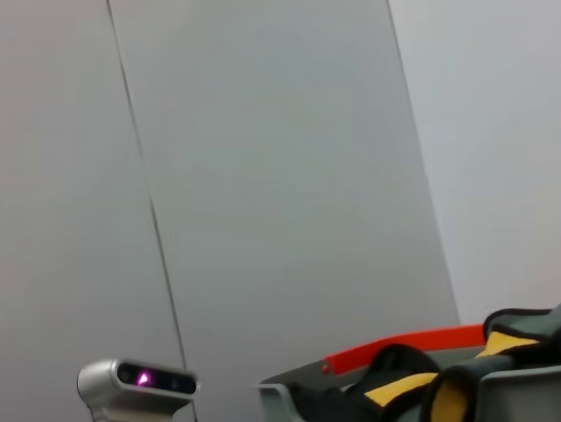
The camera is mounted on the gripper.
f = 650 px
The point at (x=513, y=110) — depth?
About 812 millimeters.
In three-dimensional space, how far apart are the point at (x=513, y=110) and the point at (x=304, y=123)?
About 262 millimeters.
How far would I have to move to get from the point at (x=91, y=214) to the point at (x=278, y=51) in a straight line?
About 321 millimeters.
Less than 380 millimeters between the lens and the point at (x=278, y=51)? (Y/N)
N.
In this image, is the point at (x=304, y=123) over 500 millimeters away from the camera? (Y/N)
Y.
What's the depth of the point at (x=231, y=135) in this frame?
About 834 millimeters.
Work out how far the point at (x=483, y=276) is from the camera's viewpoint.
About 880 millimeters.
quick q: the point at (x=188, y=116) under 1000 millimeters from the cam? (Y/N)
Y.
